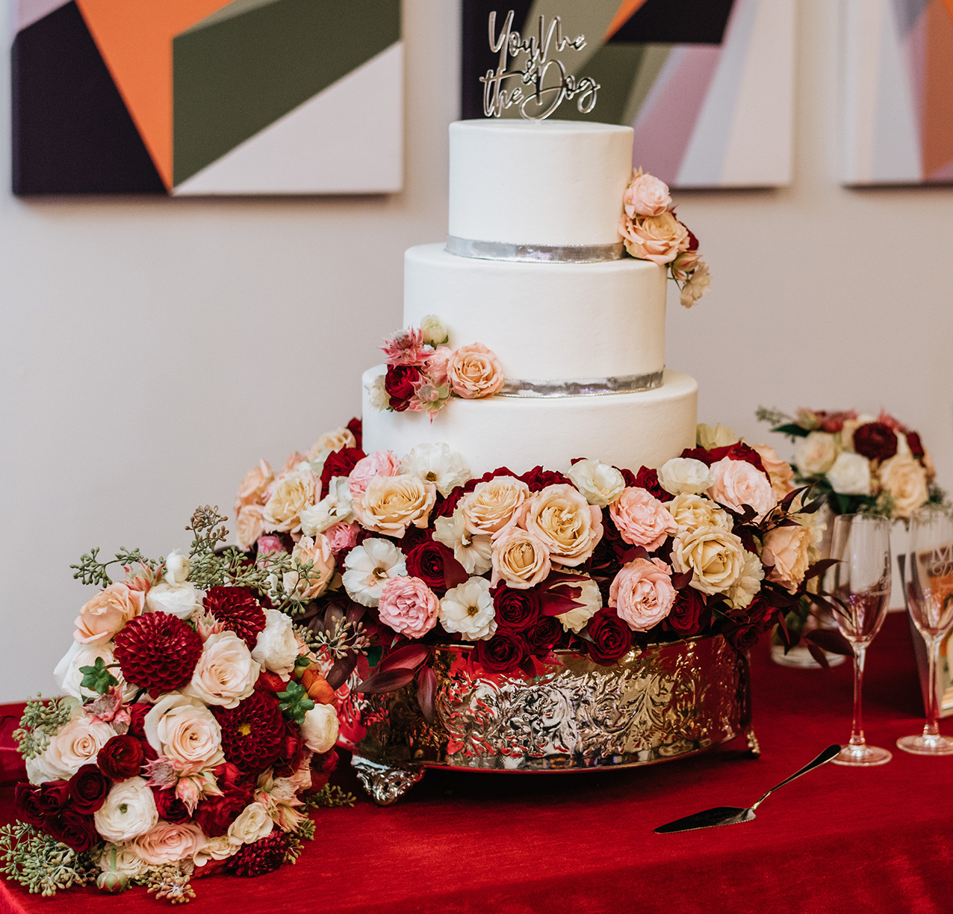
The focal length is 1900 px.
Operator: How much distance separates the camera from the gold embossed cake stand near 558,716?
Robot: 1.527 m.
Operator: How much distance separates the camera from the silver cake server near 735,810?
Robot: 1.530 m.
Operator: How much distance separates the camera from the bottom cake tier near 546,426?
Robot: 1.605 m.
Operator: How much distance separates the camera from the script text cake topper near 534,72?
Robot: 1.694 m.
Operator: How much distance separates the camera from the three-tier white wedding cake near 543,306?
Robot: 1.616 m.
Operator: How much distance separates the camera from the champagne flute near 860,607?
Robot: 1.621 m.
